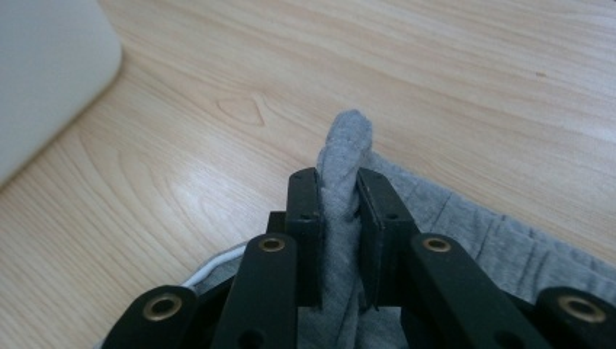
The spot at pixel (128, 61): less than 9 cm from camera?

no

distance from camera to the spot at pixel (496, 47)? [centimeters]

18.5 cm from the camera.

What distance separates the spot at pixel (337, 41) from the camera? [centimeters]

Approximately 19.0 cm.

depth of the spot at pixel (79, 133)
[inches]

It's about 6.6 in away.

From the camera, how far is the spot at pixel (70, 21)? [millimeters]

142 mm from the camera.

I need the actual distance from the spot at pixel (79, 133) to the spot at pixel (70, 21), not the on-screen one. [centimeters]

5.5 cm

